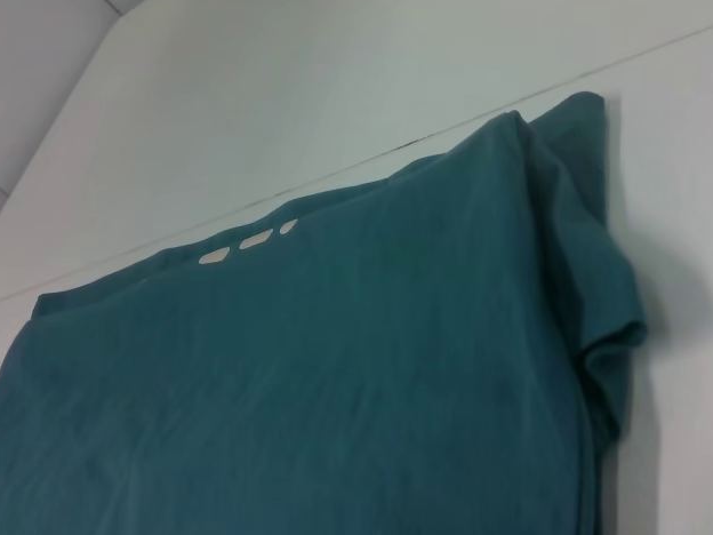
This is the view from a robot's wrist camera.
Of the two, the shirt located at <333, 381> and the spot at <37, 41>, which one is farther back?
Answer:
the spot at <37, 41>
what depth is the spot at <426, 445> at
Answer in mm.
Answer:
297 mm
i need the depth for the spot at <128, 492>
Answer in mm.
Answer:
405 mm
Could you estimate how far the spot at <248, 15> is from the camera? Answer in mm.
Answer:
787 mm
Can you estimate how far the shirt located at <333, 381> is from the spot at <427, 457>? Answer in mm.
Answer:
77 mm
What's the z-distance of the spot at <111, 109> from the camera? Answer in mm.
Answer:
910 mm
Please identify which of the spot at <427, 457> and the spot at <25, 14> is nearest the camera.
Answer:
the spot at <427, 457>
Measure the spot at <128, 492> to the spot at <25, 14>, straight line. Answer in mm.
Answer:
915 mm
